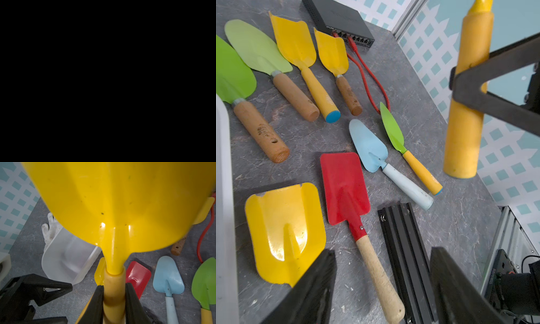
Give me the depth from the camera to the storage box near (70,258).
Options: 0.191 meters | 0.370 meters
0.370 meters
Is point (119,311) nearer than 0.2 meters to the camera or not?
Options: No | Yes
Yes
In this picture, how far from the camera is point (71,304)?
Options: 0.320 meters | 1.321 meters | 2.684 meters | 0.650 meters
0.320 meters
